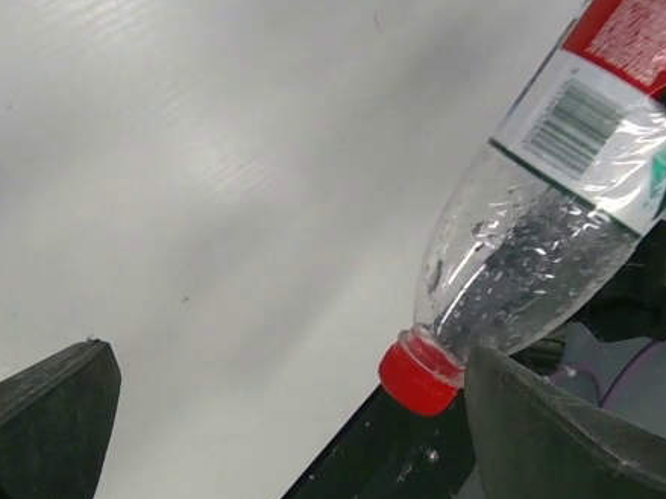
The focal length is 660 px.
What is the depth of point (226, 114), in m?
0.379
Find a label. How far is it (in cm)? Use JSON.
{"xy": [587, 132], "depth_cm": 20.4}
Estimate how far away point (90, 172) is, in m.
0.329
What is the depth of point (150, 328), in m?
0.354
